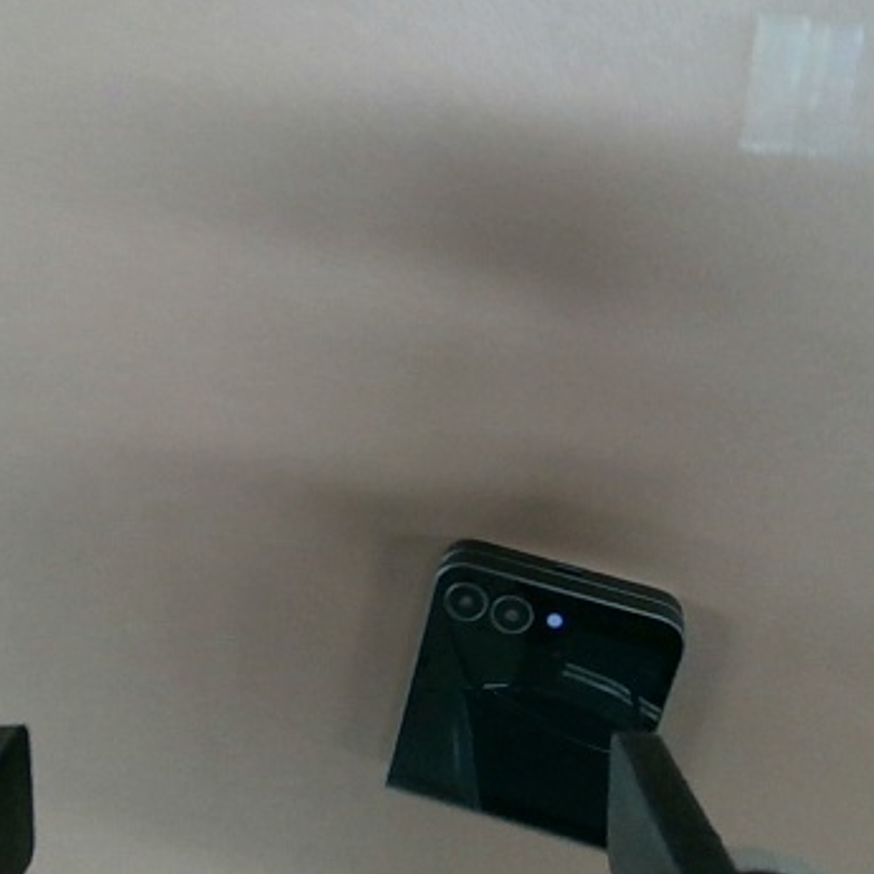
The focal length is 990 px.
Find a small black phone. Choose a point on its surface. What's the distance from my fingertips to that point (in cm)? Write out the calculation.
Where the fingertips would meet: at (323, 752), depth ≈ 16.4 cm
Small black phone: at (548, 659), depth ≈ 27.6 cm
Ahead = object depth - fingertip depth = 27.6 - 16.4 = 11.2 cm
Right of the fingertips ≈ 5.6 cm
Down from the fingertips ≈ 1.6 cm
Straight-line distance = √(ahead² + right² + down²) = √(11.2² + 5.6² + 1.6²) = 12.6 cm
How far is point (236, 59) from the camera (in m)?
0.252
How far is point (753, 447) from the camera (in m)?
0.257
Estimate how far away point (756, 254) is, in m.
0.242
